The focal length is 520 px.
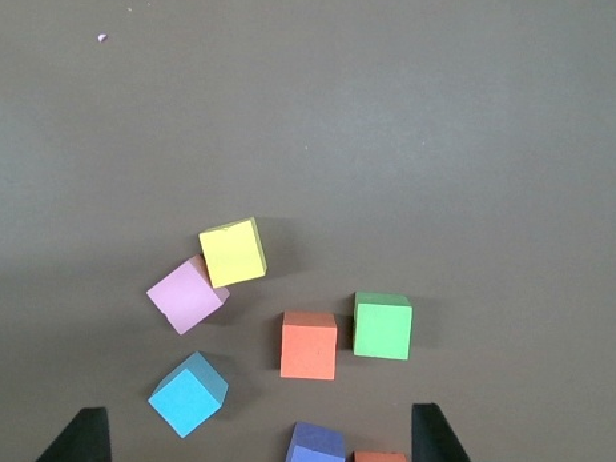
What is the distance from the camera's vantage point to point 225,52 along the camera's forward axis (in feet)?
1.943

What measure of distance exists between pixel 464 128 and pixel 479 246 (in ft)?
0.462

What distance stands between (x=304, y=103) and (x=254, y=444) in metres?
0.420

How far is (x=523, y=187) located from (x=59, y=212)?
55.3cm

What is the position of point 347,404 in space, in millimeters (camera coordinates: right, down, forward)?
(49, 212, 634)

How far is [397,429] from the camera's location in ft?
2.092

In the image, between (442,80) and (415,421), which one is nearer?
(415,421)

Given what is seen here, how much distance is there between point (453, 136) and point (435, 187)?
2.44 inches

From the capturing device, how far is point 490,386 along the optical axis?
633 millimetres

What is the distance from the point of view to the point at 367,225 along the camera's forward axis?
614 mm

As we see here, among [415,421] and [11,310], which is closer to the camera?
[415,421]

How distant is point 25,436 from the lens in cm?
63.5

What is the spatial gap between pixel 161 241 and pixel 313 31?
30.4cm

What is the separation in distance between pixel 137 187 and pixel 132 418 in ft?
0.942

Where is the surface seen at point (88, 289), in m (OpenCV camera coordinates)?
(-0.267, 0.071, 0.618)

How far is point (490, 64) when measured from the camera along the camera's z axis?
1.956 feet

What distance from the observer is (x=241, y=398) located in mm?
633

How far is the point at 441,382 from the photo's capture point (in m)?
0.632

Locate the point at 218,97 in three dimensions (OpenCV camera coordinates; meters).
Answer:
(-0.104, -0.156, 0.597)

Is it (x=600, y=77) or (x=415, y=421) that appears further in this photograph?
(x=600, y=77)

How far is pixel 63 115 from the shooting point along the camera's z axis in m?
0.597
